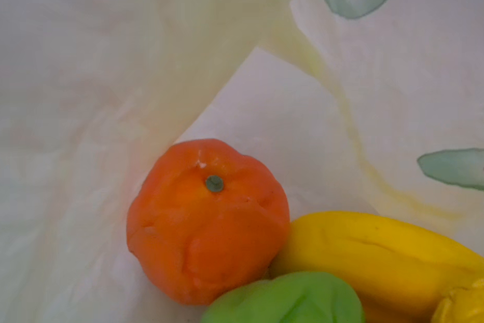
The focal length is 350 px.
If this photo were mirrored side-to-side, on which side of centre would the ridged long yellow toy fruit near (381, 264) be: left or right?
left
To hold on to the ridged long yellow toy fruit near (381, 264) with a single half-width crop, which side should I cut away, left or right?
left
